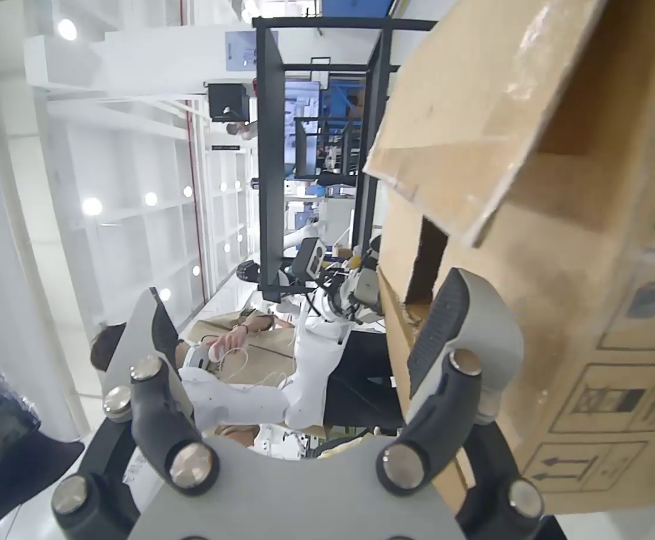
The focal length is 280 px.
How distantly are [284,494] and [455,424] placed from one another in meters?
0.039

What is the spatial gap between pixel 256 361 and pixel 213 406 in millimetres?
373

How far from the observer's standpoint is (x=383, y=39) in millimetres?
717

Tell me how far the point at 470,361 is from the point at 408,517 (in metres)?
0.035

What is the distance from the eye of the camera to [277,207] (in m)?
1.006

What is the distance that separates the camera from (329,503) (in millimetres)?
57

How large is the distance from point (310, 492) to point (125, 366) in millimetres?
64

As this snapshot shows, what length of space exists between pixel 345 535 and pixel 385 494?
0.035 ft

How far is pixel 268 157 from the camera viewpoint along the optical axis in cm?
84.1

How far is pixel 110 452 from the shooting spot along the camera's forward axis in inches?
2.72

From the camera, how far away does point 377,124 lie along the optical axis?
0.790 m

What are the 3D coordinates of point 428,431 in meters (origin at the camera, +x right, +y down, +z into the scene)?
(0.022, 0.035, 0.062)

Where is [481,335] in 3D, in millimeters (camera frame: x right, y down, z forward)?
(41, 18, 76)

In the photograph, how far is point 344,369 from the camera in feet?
3.029

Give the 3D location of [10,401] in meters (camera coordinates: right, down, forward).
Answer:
(-0.469, 0.196, 0.377)

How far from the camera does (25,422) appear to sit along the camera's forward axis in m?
0.382

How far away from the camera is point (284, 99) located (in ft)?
3.251
